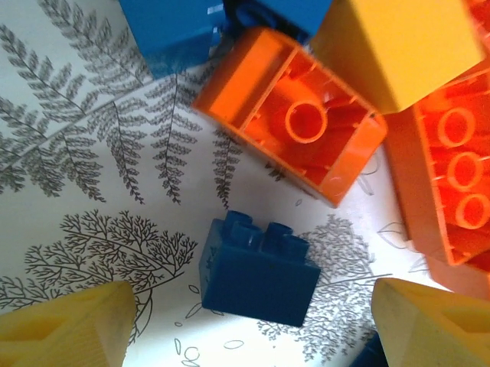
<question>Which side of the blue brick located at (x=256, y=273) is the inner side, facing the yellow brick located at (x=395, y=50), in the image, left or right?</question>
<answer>right</answer>
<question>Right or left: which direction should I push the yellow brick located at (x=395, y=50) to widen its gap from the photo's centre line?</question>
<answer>right</answer>
